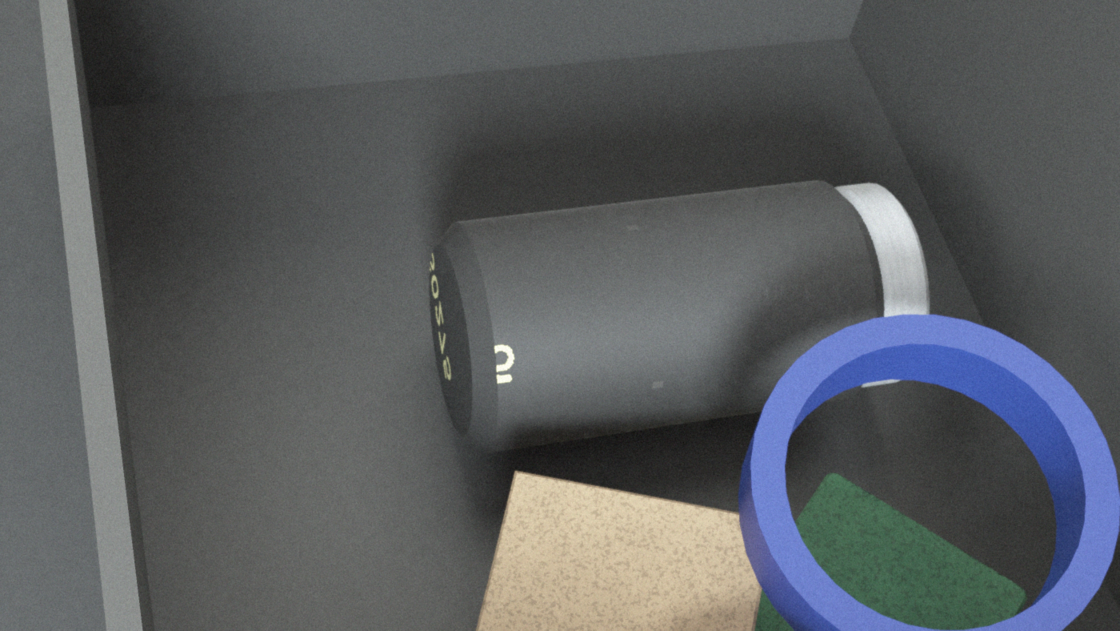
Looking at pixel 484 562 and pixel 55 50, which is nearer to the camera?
pixel 55 50

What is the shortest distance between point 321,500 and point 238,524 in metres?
0.03

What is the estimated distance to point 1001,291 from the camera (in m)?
0.56

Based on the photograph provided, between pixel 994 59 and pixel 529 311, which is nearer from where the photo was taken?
pixel 529 311

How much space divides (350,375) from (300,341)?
2.0 centimetres

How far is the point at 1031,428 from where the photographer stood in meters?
0.44

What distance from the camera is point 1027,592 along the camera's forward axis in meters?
0.51

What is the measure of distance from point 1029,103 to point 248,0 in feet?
0.84

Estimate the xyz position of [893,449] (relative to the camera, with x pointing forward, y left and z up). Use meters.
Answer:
(0.536, -0.108, -0.043)

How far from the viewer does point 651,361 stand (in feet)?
1.57

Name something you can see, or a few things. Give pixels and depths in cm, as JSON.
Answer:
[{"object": "jar", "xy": [658, 306], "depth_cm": 47.6}]

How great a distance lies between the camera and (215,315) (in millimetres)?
532

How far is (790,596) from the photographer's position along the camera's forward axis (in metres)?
0.41

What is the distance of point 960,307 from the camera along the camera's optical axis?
0.57 metres

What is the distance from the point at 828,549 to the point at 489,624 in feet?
0.36

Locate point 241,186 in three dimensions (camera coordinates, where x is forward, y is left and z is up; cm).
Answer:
(56.3, 10.9, 4.4)

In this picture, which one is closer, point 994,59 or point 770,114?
point 994,59

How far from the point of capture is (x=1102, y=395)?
507 millimetres
